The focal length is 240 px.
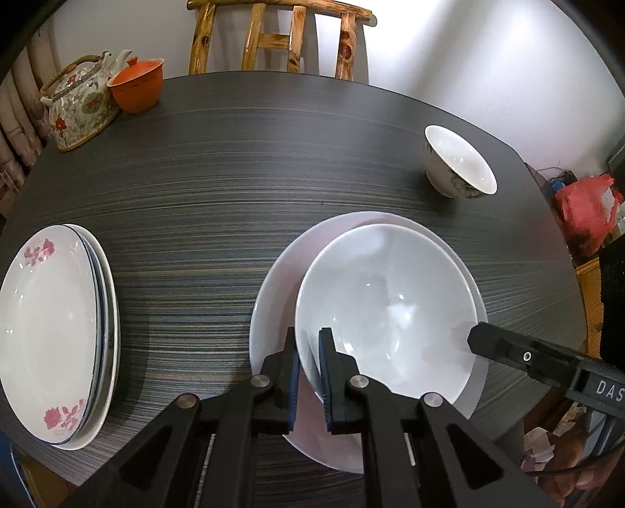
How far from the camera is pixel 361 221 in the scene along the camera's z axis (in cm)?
13.7

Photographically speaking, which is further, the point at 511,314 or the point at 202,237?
the point at 511,314

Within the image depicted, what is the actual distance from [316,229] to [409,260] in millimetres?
63

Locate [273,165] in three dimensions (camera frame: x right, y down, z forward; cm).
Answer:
(-3.4, -10.3, 21.8)

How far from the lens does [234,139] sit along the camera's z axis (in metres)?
0.23

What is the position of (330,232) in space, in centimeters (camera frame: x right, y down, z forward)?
(1.2, -2.1, 13.0)

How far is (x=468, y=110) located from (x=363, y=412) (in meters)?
0.86

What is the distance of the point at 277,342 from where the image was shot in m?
0.10

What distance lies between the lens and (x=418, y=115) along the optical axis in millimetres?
341

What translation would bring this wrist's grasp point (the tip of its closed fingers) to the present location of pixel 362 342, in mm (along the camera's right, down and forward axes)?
(34, 10, 11)

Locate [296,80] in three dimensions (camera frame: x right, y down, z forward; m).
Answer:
(-0.020, -0.317, 0.309)

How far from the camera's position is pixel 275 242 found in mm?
186

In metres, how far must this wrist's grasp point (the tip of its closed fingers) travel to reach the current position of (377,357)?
0.05

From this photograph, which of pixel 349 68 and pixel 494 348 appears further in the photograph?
pixel 349 68

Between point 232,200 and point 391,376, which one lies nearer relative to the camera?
point 391,376

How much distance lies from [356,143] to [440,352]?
9.54 inches

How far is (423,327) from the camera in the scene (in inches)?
5.51

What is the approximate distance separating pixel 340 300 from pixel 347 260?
0.02m

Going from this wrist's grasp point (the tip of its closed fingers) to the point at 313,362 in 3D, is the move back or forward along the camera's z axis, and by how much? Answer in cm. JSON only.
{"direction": "back", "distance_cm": 3.4}

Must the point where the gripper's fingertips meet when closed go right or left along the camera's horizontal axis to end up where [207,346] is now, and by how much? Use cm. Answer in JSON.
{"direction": "left", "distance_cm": 6.8}

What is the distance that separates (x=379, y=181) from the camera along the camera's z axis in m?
0.24

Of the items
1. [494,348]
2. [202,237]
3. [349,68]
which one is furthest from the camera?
[349,68]

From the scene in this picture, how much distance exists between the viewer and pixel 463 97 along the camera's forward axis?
1.531 ft

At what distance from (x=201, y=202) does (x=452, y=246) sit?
25.0 cm

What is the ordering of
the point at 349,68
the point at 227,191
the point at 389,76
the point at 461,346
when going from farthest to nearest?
the point at 389,76
the point at 349,68
the point at 227,191
the point at 461,346

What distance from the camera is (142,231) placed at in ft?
0.55
